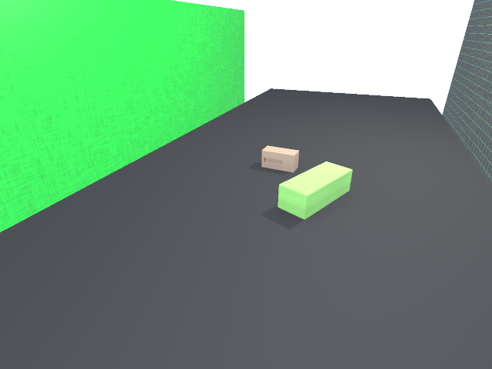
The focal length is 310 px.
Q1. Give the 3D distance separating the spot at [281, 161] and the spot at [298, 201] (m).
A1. 0.207

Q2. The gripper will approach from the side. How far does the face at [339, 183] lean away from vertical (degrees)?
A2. 0

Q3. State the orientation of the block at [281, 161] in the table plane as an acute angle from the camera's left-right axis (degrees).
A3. 25

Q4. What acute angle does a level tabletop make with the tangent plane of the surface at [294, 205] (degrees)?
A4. 90

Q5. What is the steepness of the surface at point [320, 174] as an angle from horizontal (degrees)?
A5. 0

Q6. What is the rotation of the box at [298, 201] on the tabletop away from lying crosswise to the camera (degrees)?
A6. 45

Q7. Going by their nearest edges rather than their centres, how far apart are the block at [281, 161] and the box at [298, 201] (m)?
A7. 0.075

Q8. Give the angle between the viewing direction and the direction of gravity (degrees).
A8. 64

